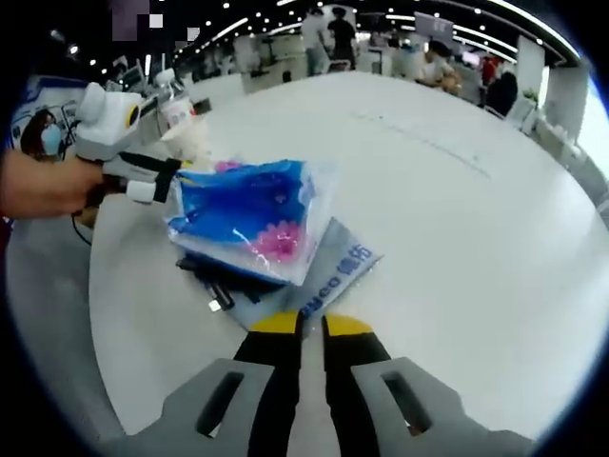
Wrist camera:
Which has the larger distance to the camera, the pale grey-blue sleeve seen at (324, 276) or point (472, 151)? point (472, 151)
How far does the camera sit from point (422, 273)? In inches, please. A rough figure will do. 6 inches
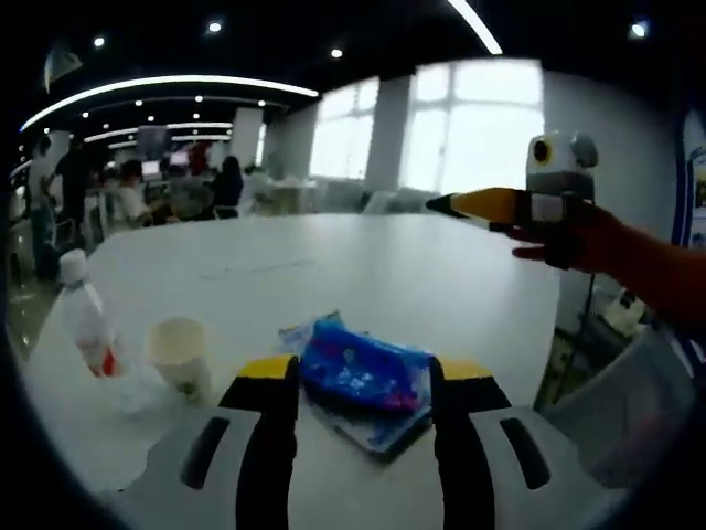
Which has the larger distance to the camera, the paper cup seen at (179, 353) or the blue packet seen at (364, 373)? the blue packet
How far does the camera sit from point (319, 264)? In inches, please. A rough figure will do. 24 inches
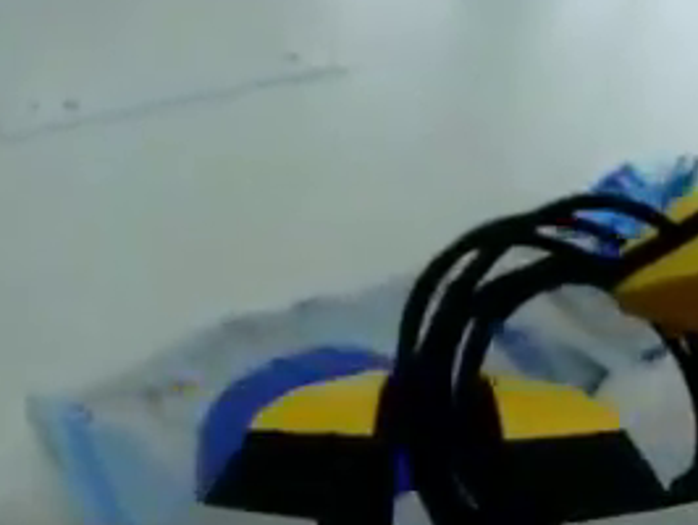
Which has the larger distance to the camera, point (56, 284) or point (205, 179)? point (205, 179)
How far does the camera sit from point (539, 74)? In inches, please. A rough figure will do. 19 inches
